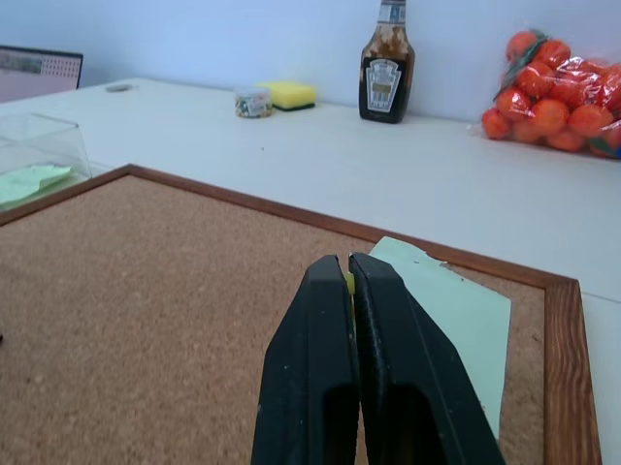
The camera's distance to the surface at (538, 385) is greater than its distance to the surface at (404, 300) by 0.094 m.
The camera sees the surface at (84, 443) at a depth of 0.146 m.
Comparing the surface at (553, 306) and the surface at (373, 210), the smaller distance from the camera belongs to the surface at (553, 306).
